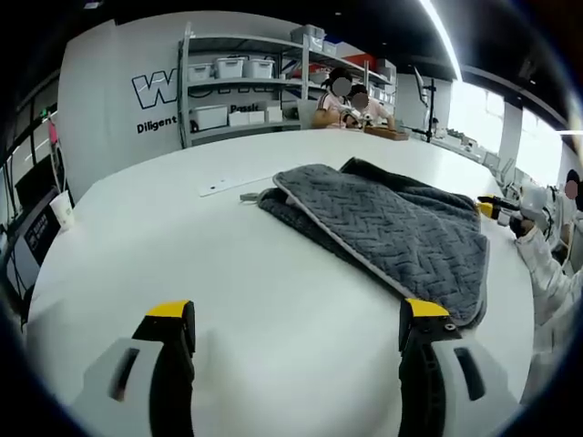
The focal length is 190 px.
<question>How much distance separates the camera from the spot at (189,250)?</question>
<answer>20.5 centimetres</answer>
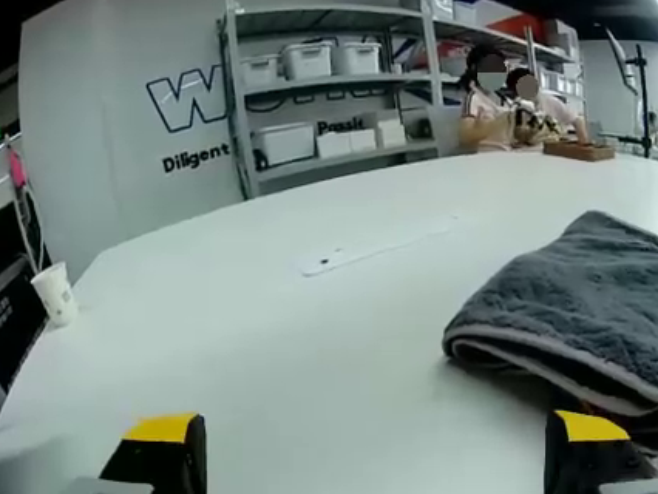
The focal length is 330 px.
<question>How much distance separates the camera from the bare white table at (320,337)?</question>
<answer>27.0 centimetres</answer>
